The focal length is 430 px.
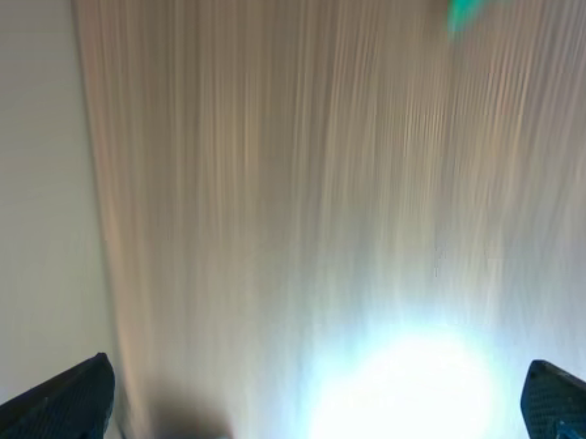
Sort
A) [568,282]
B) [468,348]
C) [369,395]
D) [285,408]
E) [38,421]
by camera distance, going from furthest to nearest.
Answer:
[285,408] > [369,395] > [468,348] > [568,282] > [38,421]

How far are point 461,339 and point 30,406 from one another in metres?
0.32

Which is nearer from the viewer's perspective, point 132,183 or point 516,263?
point 516,263

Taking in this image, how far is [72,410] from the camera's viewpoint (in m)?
0.08

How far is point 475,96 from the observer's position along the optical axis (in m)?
0.28

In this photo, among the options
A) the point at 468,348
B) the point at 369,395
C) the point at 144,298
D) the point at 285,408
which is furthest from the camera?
the point at 144,298

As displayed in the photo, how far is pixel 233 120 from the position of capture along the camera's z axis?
1.194 feet

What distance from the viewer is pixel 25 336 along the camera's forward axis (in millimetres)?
458

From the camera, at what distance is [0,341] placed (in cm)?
46.0

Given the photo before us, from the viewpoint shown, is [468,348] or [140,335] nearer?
[468,348]

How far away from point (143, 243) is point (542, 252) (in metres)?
0.36

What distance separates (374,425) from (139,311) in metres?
0.27

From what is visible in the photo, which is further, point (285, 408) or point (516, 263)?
point (285, 408)

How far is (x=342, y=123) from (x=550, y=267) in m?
0.18

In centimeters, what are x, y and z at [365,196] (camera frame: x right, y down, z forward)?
(5.8, -1.8, 33.2)

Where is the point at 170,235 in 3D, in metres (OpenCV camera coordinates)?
(-0.119, 0.016, 0.425)

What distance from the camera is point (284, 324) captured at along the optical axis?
39.4cm

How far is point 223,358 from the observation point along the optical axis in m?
0.44

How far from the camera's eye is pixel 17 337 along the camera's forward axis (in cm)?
45.9

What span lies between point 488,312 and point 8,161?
1.543ft

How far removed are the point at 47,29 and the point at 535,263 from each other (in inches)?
18.55

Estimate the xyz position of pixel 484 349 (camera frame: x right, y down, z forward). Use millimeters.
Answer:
(150, 102, 321)

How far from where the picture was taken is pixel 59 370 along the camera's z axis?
463mm
